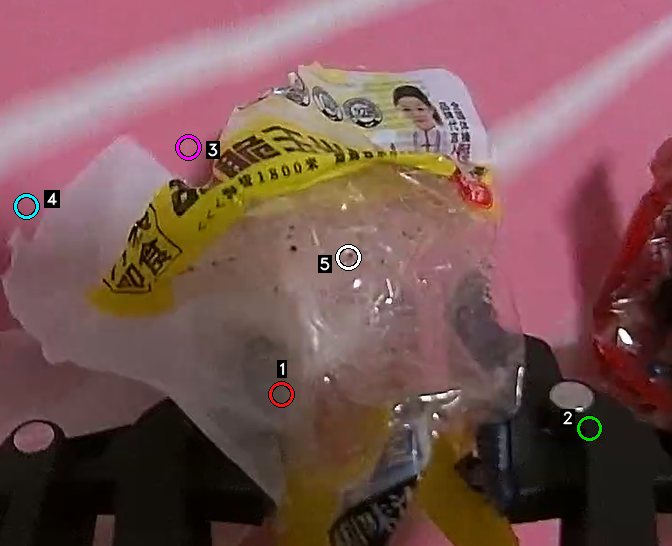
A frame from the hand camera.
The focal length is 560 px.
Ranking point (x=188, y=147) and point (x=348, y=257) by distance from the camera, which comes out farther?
point (x=188, y=147)
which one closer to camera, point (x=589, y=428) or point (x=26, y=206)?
point (x=589, y=428)
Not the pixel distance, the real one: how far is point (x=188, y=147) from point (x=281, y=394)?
about 8.5 cm
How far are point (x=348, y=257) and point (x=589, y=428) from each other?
about 4.4 cm
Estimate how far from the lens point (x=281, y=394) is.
about 7.5 cm
